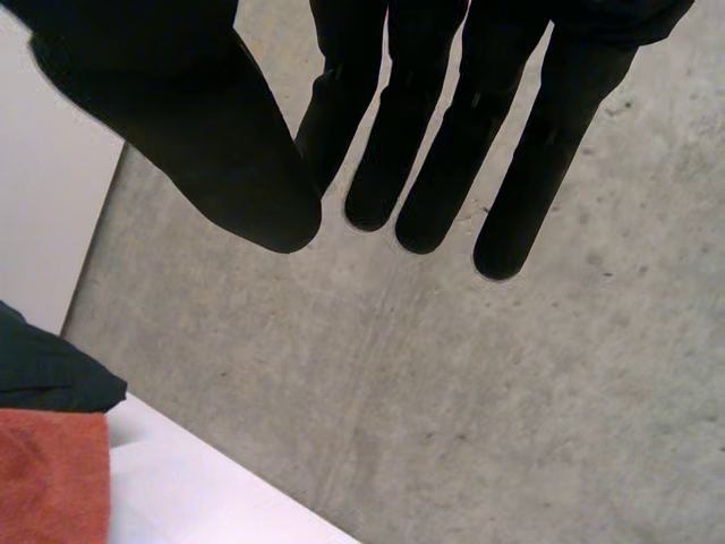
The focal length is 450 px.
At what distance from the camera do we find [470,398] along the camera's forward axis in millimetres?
500

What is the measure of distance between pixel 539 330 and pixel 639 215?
15.4cm

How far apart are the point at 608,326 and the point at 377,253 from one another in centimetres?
26.8

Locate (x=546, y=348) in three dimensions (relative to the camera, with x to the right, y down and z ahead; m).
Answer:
(0.201, 0.086, 0.475)

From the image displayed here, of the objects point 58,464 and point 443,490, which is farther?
point 443,490

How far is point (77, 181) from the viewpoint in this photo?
758 millimetres

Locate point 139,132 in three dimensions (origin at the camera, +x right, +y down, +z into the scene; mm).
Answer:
(-30, -19, 61)

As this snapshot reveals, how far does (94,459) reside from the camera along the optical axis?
38.0 cm

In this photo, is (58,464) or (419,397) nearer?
(58,464)

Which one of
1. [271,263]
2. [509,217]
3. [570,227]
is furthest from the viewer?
[271,263]

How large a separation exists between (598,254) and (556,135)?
0.405 m

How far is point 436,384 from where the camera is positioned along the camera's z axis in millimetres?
516

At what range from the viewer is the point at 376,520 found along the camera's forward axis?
0.530 metres

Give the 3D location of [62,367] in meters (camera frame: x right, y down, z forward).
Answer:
(-0.328, 0.110, 0.491)

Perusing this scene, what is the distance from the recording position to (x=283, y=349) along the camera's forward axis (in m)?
0.610

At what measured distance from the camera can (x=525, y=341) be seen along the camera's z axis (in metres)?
0.483

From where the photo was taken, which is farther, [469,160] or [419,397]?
[419,397]

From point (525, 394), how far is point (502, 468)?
0.276 ft

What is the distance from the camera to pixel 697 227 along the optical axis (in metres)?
0.434

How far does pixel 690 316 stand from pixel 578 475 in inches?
7.59

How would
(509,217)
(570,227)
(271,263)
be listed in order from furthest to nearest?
1. (271,263)
2. (570,227)
3. (509,217)

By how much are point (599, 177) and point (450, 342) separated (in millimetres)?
241

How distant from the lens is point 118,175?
2.602 feet
